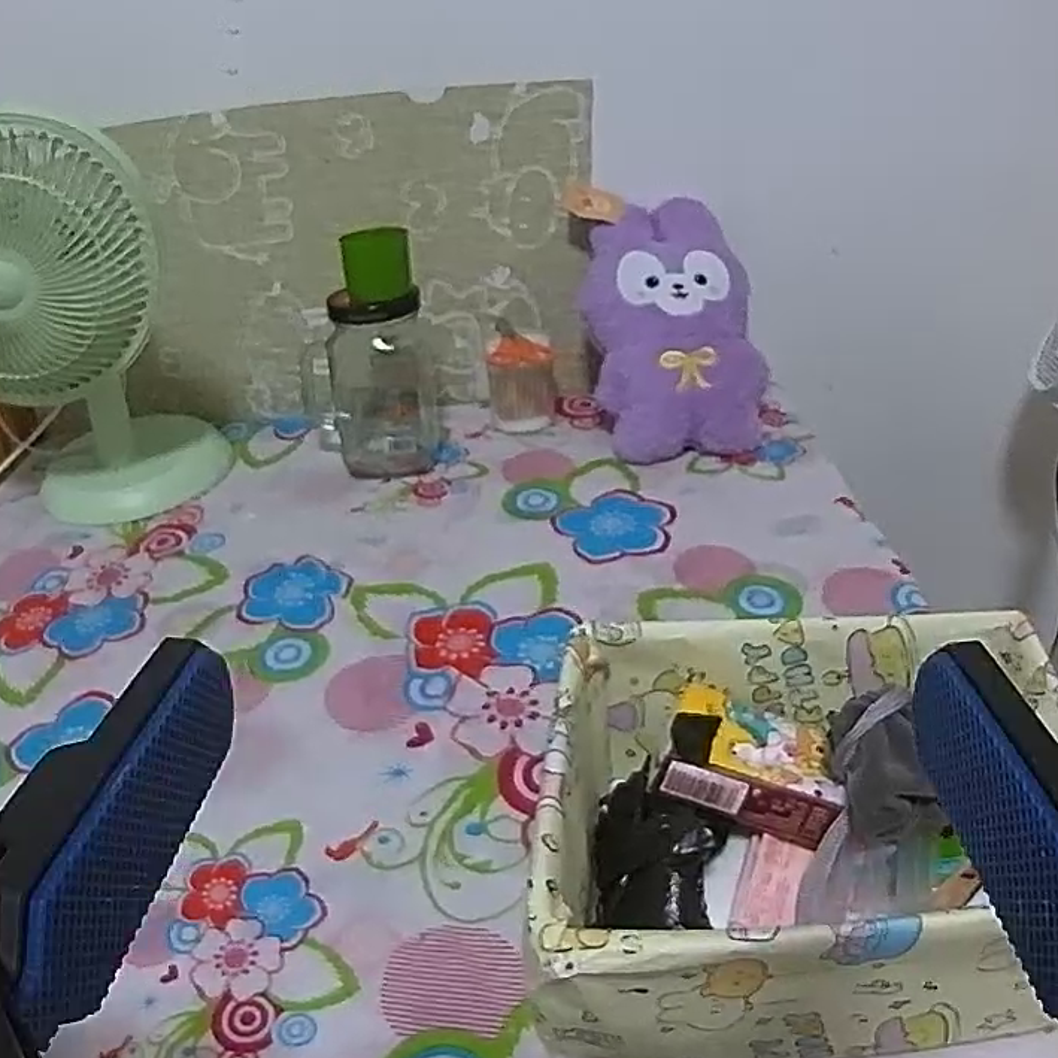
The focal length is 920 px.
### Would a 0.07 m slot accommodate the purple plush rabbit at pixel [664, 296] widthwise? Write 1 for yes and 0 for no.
0

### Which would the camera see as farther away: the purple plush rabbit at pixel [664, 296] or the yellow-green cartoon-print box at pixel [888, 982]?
The purple plush rabbit.

